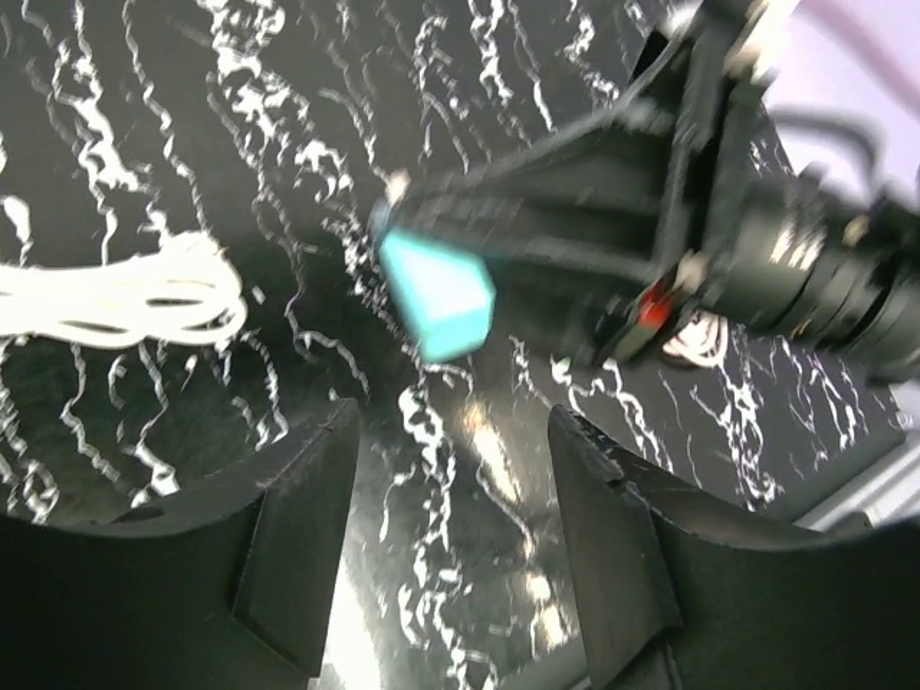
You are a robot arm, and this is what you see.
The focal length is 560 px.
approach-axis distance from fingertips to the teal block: 0.04 m.
